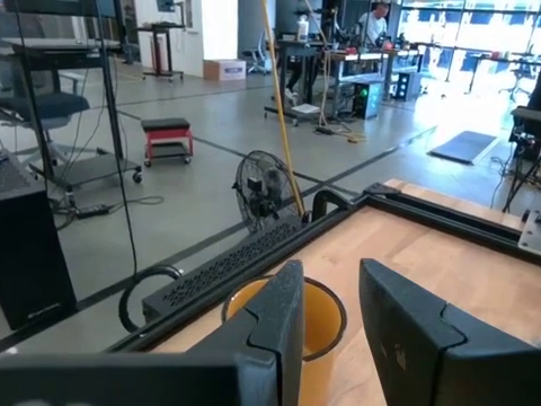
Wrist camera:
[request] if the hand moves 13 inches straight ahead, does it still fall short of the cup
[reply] No
